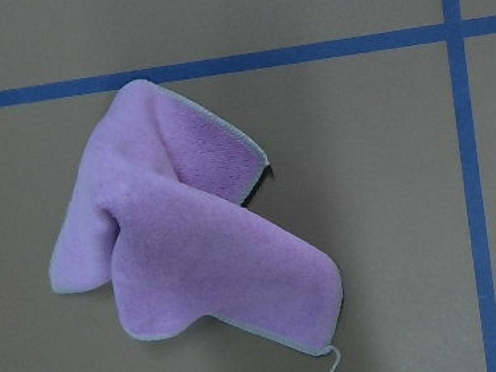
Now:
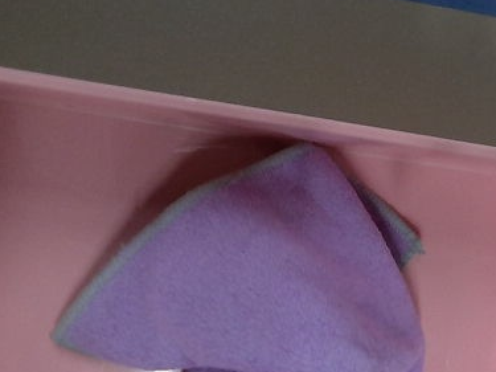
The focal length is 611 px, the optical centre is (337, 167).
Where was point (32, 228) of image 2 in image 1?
out of view
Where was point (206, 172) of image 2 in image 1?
out of view
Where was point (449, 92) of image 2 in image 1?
out of view
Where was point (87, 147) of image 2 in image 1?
out of view
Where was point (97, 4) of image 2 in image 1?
out of view
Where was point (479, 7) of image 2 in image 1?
out of view
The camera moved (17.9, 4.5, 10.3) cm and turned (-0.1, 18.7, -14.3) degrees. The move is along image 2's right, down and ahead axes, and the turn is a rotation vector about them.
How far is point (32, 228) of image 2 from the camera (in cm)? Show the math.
Same point in image 1: out of view, so can't triangulate
Depth ~ 28.4 cm
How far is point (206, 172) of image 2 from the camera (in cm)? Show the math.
Same point in image 1: out of view, so can't triangulate
Depth ~ 29.8 cm
